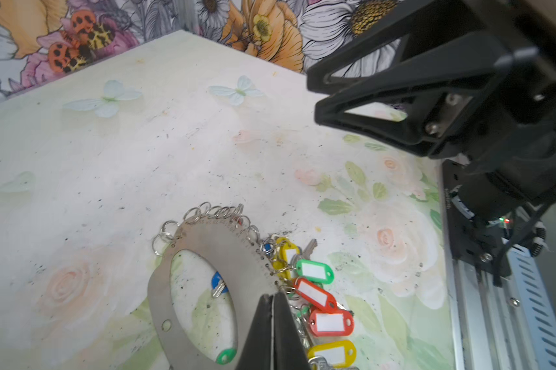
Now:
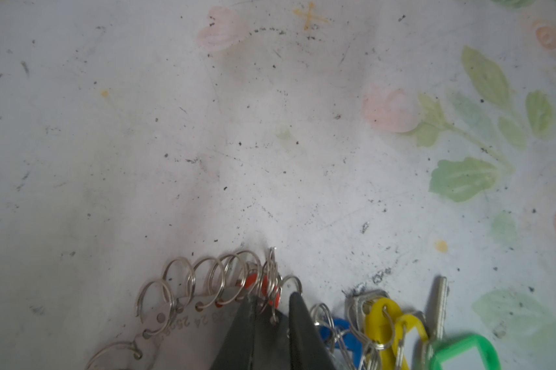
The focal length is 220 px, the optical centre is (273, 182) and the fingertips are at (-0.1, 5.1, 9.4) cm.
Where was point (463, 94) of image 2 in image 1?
[342, 177]
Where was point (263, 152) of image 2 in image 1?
[248, 178]
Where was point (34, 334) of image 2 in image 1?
[144, 215]
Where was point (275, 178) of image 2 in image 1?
[250, 188]
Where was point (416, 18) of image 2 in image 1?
[327, 146]
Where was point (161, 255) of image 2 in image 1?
[198, 202]
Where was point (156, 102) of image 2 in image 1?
[210, 154]
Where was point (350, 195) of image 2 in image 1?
[281, 201]
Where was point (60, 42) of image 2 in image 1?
[181, 130]
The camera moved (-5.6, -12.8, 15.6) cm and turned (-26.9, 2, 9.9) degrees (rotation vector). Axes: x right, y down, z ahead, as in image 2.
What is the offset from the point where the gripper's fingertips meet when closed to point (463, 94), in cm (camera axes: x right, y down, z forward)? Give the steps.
In image 1: (342, 177)
Lens distortion: small
With the camera's turn undone = (342, 177) rotated by (26.9, -2, -9.9) degrees = (331, 52)
Shift in x = 331 − 463 = -132 px
Pixels from centre = 331 − 273 = 58 px
Depth = (focal length × move right − pixels from centre × move ahead) / shift = (220 × (-5.6) − 58 × 15.6) / (-132) = (-1232 − 904.8) / (-132) = -2136.8 / (-132) = 16.2 cm
Right of the camera ≈ 14.1 cm
Down from the camera ≈ -6.1 cm
From the fingertips = (right, down, depth) − fingertips = (14.1, -6.1, 16.2) − (-0.1, 5.1, 9.4) = (14.2, -11.2, 6.8) cm
Between the fingers? no
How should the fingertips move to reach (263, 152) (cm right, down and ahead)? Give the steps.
In image 1: (248, 178)
Lens distortion: small
With the camera's turn undone = (248, 178) rotated by (26.9, -2, -9.9) degrees = (226, 72)
Shift in y = 72 − 152 = -80 px
Pixels from centre = 72 − 182 = -110 px
Depth = (focal length × move down − pixels from centre × move ahead) / shift = (220 × (-12.8) − (-110) × 15.6) / (-80) = (-2816 − (-1716)) / (-80) = -1100 / (-80) = 13.8 cm
Right of the camera = (x − centre x) × depth / focal length = (263 − 273) × 13.8 / 220 = -0.6 cm
Down from the camera = (y − centre y) × depth / focal length = (152 − 182) × 13.8 / 220 = -1.9 cm
From the fingertips = (right, down, depth) − fingertips = (-0.6, -1.9, 13.8) − (-0.1, 5.1, 9.4) = (-0.5, -7.0, 4.4) cm
Between the fingers? no
